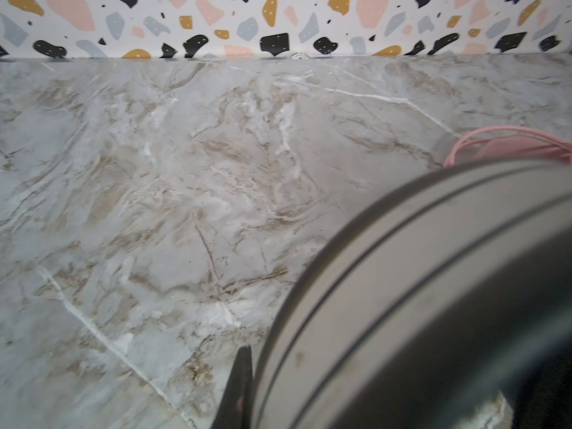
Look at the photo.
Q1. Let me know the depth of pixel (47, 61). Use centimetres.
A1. The depth is 38.6 cm.

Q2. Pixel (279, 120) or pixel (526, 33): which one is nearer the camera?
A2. Pixel (279, 120), by the look of it.

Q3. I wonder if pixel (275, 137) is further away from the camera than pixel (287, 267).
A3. Yes.

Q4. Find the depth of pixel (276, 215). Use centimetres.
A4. That's 31.7 cm.

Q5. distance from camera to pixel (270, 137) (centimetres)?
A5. 37.3 cm from the camera.

